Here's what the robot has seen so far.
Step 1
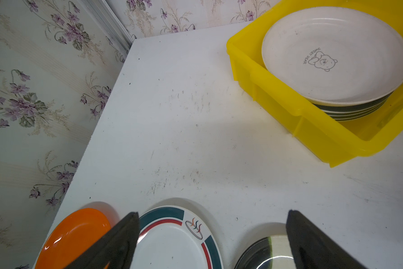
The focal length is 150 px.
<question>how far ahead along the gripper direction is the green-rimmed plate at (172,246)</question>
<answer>79 mm</answer>
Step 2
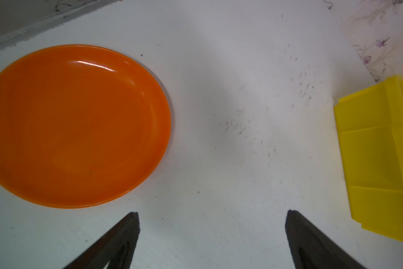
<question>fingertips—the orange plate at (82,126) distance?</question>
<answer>152 mm</answer>
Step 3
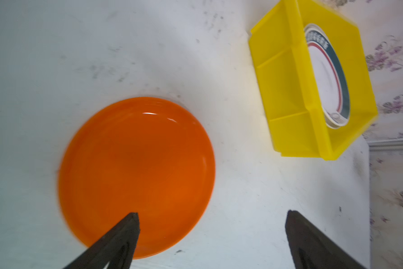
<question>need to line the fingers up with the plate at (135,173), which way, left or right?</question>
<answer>left</answer>
